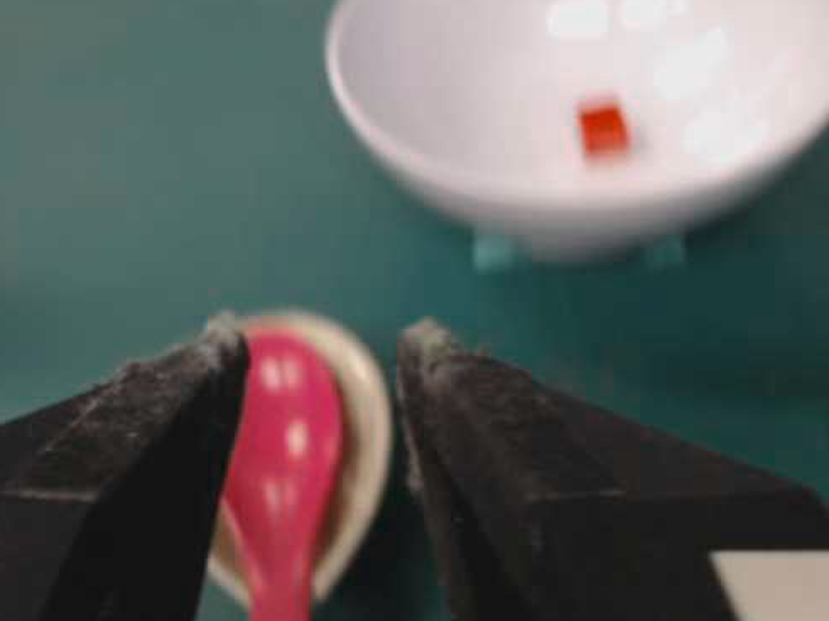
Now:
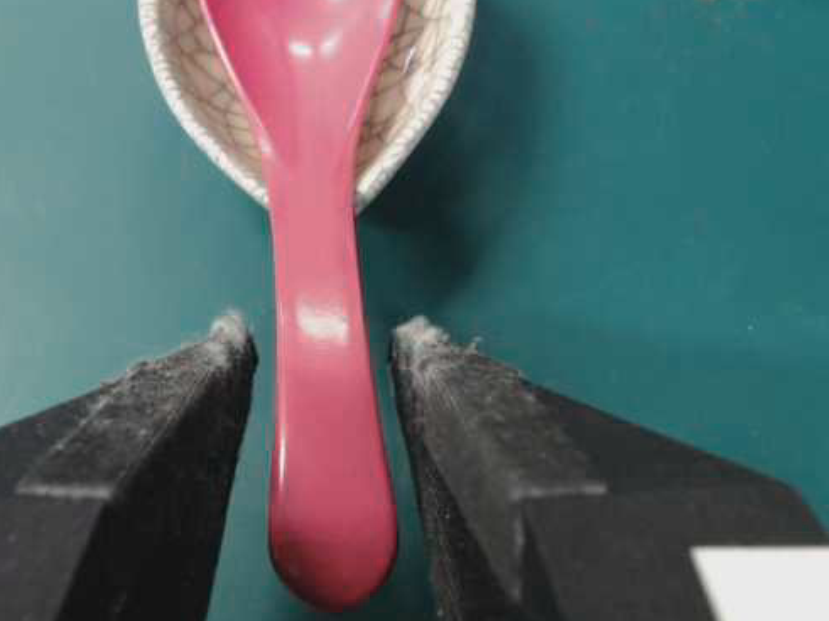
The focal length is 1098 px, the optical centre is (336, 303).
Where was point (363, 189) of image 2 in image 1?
[317, 586]
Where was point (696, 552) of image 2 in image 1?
on the gripper
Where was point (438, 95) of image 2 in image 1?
[367, 510]
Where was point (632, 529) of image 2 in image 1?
on the gripper
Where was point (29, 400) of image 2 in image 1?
out of view
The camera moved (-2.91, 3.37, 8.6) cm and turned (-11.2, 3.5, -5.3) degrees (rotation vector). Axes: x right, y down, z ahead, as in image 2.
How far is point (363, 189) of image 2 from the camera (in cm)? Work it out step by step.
In image 1: (317, 586)
Lens distortion: small
Without the rotation = (317, 586) rotated by (11.2, -3.5, 5.3) degrees = (236, 360)
Parallax in y = 360 − 189 = 171 px
Pixels from centre = 360 − 303 = 57 px
Depth = (focal length × move down − pixels from centre × move ahead) / parallax = (1098 × 3.37 − 57 × 8.6) / 171 = (3700.26 − 490.2) / 171 = 3210.06 / 171 = 18.8 cm
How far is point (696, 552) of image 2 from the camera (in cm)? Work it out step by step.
In image 1: it moves with the camera, so can't triangulate
Estimated depth ≈ 8.1 cm
